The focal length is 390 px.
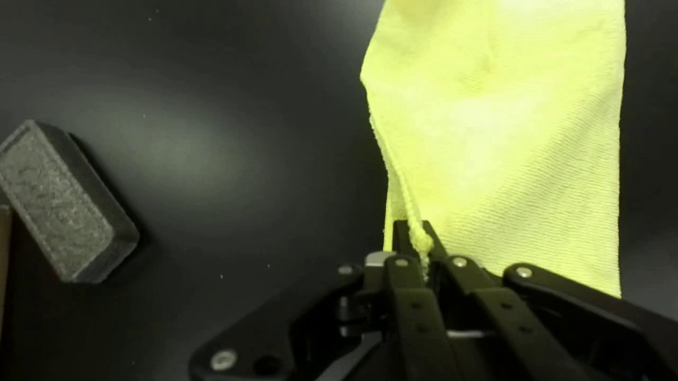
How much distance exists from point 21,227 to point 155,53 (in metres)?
0.182

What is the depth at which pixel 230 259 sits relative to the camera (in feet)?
0.927

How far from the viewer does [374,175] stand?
10.68 inches

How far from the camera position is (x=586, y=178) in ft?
0.674

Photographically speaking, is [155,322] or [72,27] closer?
[155,322]

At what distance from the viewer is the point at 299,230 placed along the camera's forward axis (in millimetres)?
276

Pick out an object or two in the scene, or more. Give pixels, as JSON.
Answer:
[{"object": "yellow cloth", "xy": [509, 132]}]

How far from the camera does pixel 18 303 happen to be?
312mm

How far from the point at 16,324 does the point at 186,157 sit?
191 mm

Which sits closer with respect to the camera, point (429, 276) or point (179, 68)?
point (429, 276)

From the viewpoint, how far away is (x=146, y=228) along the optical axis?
0.983ft

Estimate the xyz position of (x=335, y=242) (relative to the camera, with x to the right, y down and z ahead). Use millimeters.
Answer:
(-3, 34, 269)

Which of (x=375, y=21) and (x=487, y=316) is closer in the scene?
(x=487, y=316)

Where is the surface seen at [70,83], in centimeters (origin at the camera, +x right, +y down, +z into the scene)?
(-23.6, -9.5, 34.0)

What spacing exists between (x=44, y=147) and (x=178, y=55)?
0.122 m

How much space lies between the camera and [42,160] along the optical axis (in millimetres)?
290

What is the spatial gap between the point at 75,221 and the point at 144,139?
80 millimetres

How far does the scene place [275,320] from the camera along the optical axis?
0.321 feet
